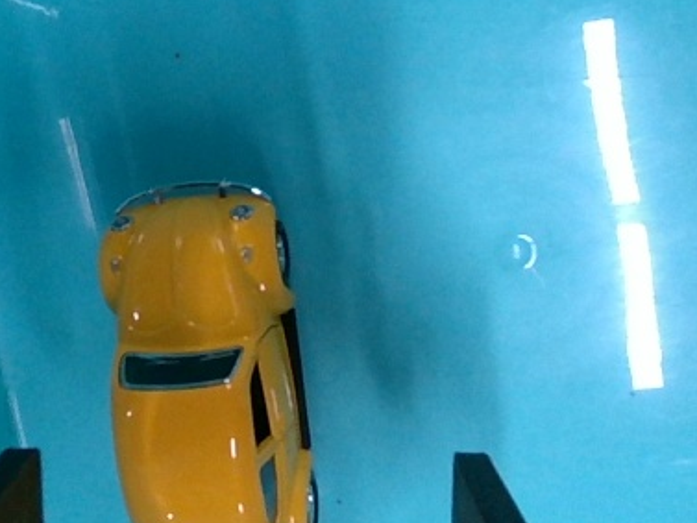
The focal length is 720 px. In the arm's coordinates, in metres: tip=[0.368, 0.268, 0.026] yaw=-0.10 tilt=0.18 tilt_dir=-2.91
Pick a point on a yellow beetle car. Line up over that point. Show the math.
Yellow beetle car: pixel (207, 379)
Where the gripper would land: (249, 469)
Offset right in the image: about -0.005 m
Offset up in the image: about 0.028 m
Image right, in the arm's axes = (cos(yaw), sin(yaw)) = (cos(-0.10), sin(-0.10)) = (0.995, -0.100)
Image up, in the arm's axes = (-sin(yaw), cos(yaw)) = (0.100, 0.995)
Move = offset right * image right + offset up * image up = -0.005 * (0.995, -0.100) + 0.028 * (0.100, 0.995) = (-0.002, 0.028) m
Goal = tip + move = (0.368, 0.268) + (-0.002, 0.028) = (0.366, 0.296) m
Distance to move = sqrt((-0.002)^2 + 0.028^2) = 0.028 m
Already lined up (within 0.02 m)? 0.028 >= 0.02, so no
